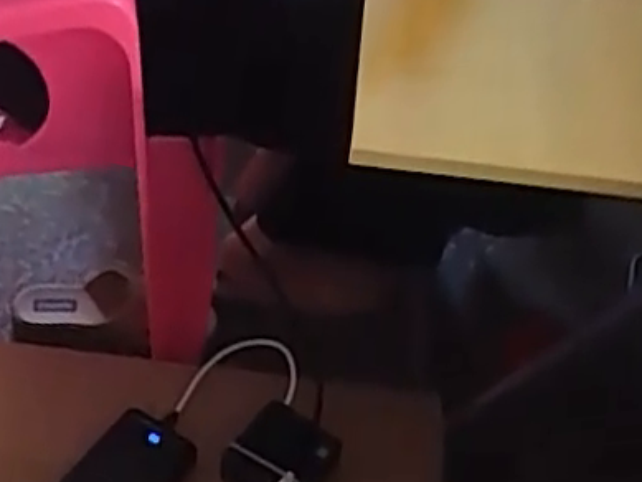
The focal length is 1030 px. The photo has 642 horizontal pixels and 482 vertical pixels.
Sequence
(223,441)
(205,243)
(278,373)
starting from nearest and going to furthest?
(223,441) → (278,373) → (205,243)

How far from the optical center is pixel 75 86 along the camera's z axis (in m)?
0.808

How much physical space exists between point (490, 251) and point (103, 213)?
479 millimetres

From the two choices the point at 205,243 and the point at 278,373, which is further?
the point at 205,243

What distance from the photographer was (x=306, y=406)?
2.874ft

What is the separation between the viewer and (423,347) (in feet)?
3.841

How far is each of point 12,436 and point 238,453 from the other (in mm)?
203

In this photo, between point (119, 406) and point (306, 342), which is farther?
point (306, 342)

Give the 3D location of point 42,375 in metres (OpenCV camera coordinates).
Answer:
(-0.248, 0.119, 0.894)

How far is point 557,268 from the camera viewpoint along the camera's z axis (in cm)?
122.7

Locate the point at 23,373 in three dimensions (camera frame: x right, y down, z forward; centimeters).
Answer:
(-26.6, 11.8, 89.9)

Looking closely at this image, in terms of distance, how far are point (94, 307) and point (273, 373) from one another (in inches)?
11.73

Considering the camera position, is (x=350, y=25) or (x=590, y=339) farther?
(x=350, y=25)

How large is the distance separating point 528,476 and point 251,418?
1.135 feet

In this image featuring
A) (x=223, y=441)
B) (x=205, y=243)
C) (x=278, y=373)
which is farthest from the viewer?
(x=205, y=243)

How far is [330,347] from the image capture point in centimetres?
119.4

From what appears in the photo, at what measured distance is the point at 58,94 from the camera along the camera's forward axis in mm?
824

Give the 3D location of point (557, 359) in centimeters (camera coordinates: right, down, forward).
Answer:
(21.2, 10.9, 96.6)

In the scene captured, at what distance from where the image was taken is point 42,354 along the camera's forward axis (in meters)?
0.916

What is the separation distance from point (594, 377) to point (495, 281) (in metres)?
0.338

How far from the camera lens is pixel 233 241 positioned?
1.134m

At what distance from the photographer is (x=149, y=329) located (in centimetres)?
116.0

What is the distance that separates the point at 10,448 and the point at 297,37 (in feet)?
1.661
